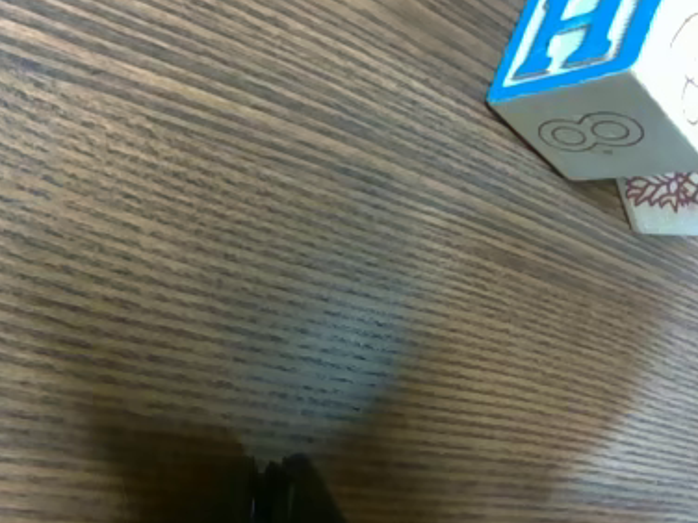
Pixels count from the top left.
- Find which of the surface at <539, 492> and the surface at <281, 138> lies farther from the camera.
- It would be the surface at <539, 492>.
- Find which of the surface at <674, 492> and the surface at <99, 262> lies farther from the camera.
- It would be the surface at <674, 492>.
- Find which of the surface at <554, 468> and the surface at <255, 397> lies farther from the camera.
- It would be the surface at <554, 468>.
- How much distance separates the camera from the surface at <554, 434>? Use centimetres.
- The depth is 14.4 cm.
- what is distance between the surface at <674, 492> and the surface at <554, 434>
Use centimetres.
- About 5.8 cm apart.
